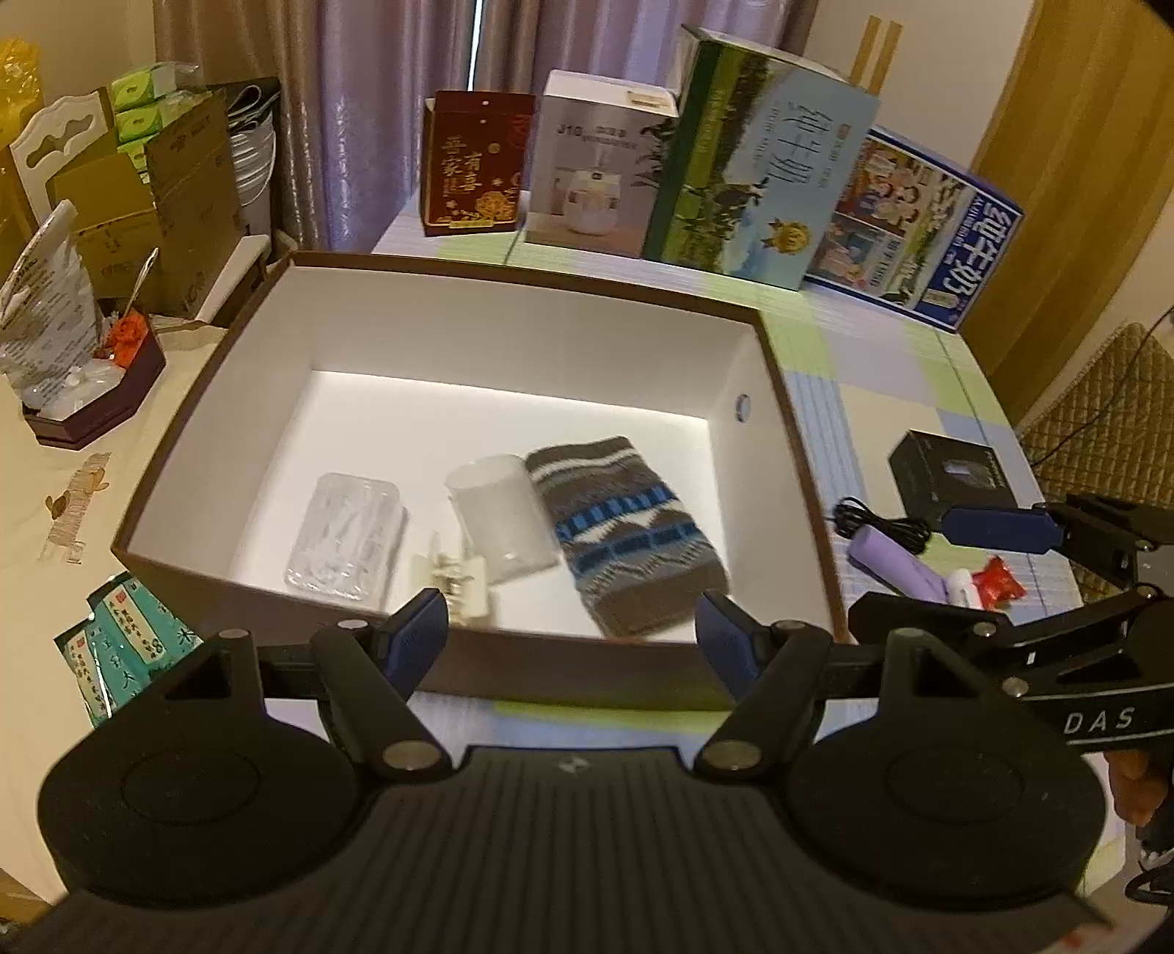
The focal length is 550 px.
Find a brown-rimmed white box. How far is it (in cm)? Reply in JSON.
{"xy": [368, 365], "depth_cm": 41.1}
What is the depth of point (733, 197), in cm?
52.2
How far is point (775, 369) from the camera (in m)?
0.330
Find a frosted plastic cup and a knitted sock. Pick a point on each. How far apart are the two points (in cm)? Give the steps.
Frosted plastic cup: pixel (495, 498), depth ~ 35.1 cm
Knitted sock: pixel (642, 564), depth ~ 32.9 cm
Difference in the image plane ~ 10.0 cm
Depth difference = 35.1 - 32.9 = 2.2 cm
Straight-line distance = sqrt(difference in the image plane**2 + depth difference**2) = sqrt(10.0**2 + 2.2**2) = 10.2 cm
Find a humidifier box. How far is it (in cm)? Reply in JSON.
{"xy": [605, 133], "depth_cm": 47.3}
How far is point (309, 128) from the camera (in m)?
1.168
